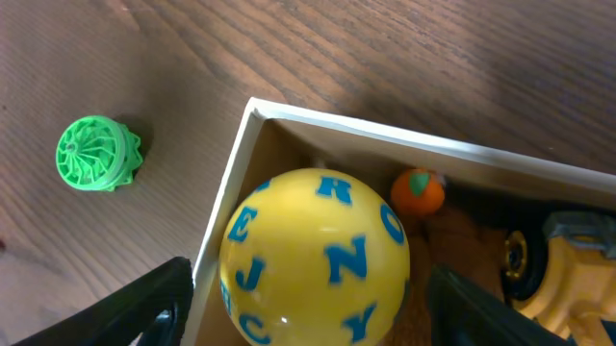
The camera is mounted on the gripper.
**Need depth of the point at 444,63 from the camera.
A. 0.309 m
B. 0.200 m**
B

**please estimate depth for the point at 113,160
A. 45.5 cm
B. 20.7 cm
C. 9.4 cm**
B

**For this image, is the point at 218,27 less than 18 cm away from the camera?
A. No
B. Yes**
A

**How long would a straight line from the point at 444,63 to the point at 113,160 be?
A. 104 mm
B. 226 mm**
B

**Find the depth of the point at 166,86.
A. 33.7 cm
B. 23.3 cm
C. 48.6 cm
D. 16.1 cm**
B

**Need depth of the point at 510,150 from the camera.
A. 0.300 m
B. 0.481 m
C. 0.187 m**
C

